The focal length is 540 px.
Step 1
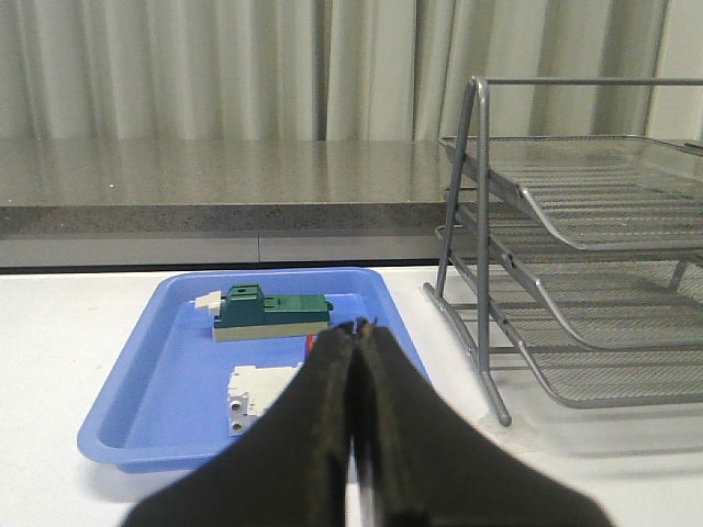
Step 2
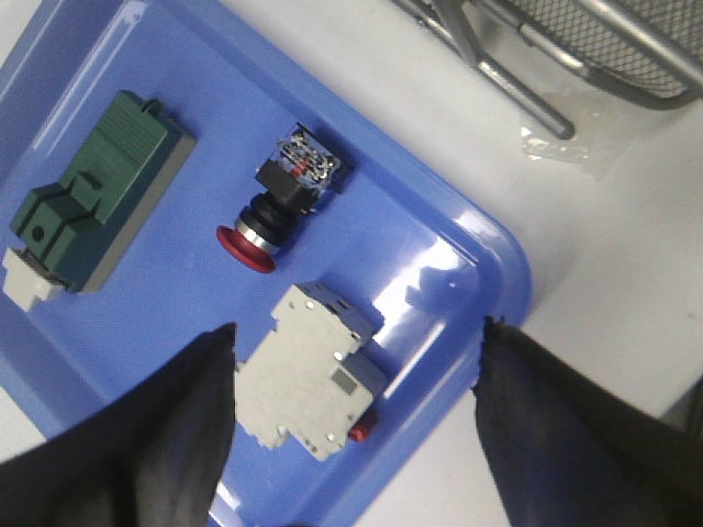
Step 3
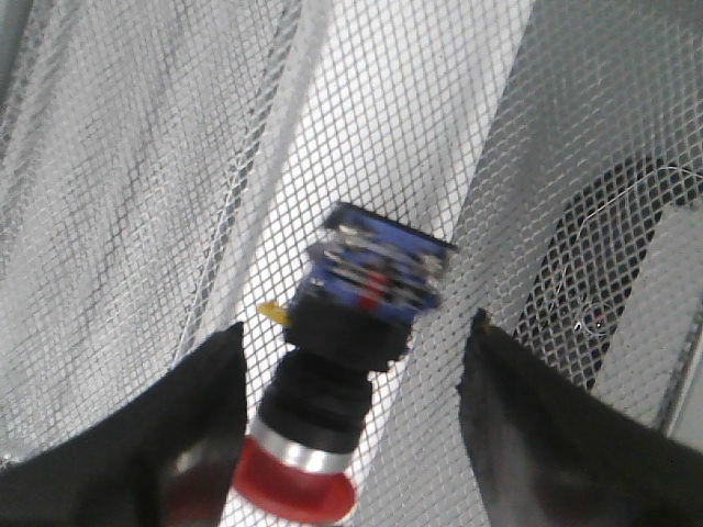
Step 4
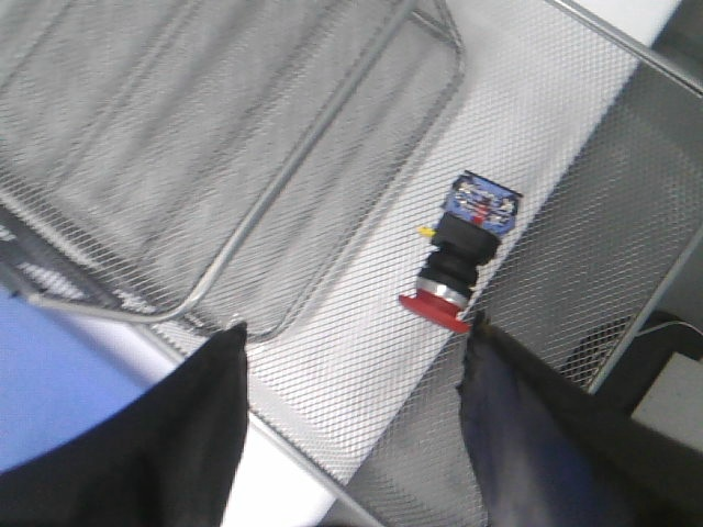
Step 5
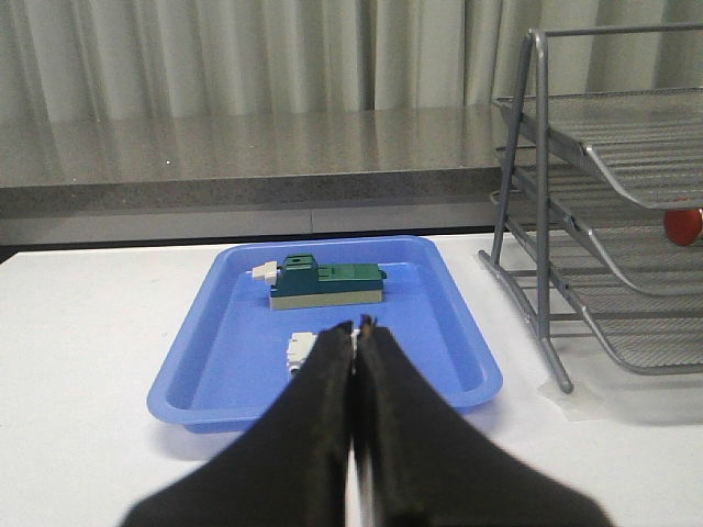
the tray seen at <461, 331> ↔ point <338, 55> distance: 87.3cm.
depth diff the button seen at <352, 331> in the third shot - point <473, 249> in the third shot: -11.4cm.
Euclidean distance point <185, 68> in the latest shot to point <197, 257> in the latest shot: 67.3cm.
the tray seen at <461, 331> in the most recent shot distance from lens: 46.6cm.
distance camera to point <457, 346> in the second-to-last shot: 37.1cm.
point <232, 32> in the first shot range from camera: 116.2cm.
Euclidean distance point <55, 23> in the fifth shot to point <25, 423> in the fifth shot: 103.2cm.
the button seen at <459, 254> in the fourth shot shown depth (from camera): 27.1cm.
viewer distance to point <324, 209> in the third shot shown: 25.7cm.
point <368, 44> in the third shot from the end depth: 25.2cm.
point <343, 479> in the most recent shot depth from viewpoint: 8.0cm.
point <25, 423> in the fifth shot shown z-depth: 42.2cm.
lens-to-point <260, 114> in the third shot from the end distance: 25.7cm.
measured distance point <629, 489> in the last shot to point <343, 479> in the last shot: 33.4cm.
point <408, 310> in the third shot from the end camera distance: 14.1cm.
